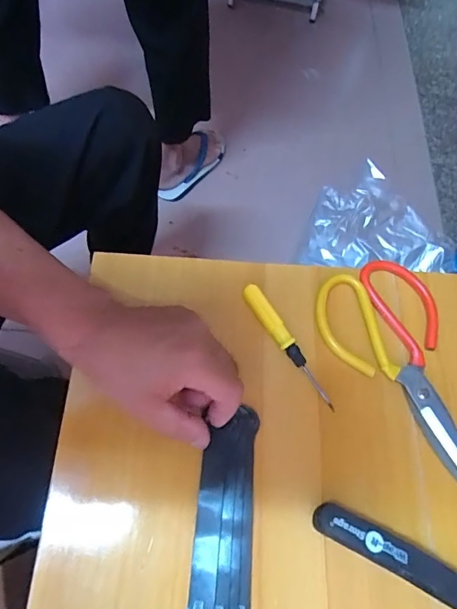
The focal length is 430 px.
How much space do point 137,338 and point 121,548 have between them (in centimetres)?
16.4

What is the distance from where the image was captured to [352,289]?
415mm

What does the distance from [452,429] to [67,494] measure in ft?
1.052

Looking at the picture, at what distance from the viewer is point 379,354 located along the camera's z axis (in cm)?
39.7

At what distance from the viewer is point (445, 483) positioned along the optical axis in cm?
36.8

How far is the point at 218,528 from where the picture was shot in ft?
1.161

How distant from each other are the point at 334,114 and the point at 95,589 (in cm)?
138.3

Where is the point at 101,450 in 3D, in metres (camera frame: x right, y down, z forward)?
(-0.104, 0.118, 0.372)

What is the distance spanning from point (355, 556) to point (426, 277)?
0.259 meters

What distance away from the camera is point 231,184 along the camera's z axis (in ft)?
3.380

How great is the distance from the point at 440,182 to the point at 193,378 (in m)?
1.050

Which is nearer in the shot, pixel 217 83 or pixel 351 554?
pixel 351 554

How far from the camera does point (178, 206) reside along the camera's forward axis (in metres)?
1.008

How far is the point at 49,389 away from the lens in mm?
455

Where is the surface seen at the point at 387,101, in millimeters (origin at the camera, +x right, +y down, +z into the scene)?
(457, -581, 1166)

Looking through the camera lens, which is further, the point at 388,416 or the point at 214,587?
the point at 388,416

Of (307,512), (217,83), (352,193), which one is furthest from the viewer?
(217,83)

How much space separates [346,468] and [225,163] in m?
0.847

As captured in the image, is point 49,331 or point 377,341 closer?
point 49,331

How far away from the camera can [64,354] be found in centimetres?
32.3

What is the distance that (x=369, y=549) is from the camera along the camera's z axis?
337mm

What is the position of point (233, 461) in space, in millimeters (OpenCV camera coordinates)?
(5, 127, 369)

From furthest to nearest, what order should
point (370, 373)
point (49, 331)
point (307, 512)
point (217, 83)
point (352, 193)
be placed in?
point (217, 83) > point (352, 193) > point (370, 373) > point (307, 512) > point (49, 331)
